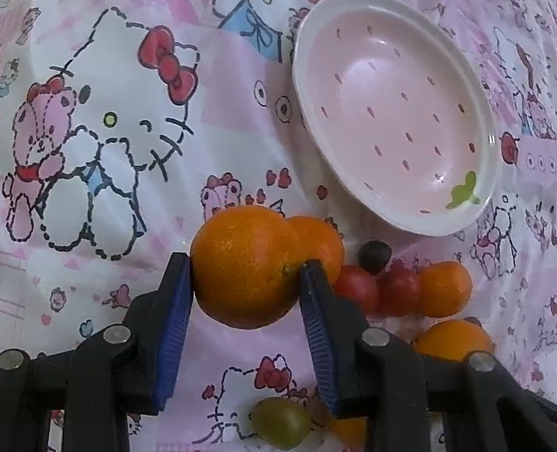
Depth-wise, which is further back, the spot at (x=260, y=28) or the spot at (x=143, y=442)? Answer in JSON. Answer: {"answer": "spot at (x=260, y=28)"}
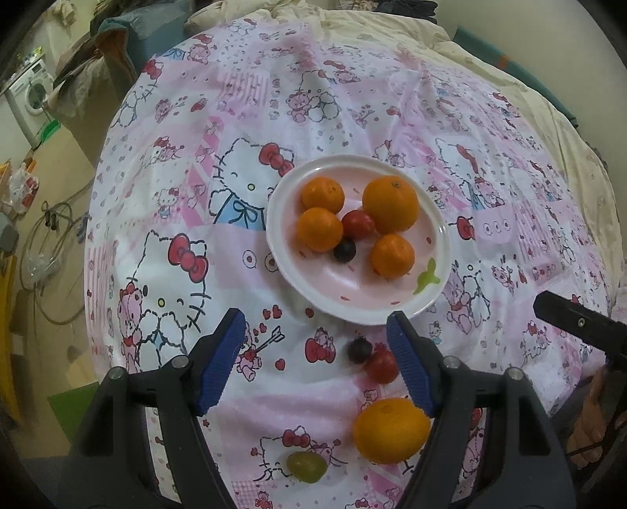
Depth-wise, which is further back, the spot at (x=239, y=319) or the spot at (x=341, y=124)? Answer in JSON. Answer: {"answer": "spot at (x=341, y=124)"}
